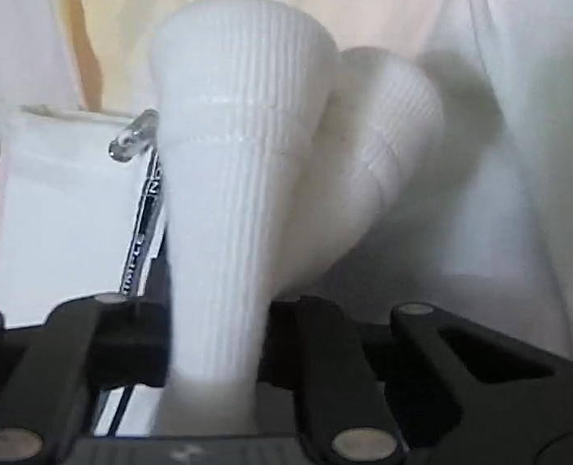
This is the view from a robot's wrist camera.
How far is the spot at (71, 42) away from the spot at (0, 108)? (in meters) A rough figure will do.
My estimate is 0.10 meters.
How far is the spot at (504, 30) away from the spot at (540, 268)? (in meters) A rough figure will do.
My estimate is 0.06 meters.
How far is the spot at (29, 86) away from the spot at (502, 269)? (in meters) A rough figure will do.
My estimate is 0.34 meters.
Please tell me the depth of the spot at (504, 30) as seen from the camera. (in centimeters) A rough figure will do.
15 centimeters, roughly.
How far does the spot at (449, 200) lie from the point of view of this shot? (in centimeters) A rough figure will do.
Around 16 centimeters.
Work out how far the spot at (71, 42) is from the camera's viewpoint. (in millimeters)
It's about 344 millimeters away.
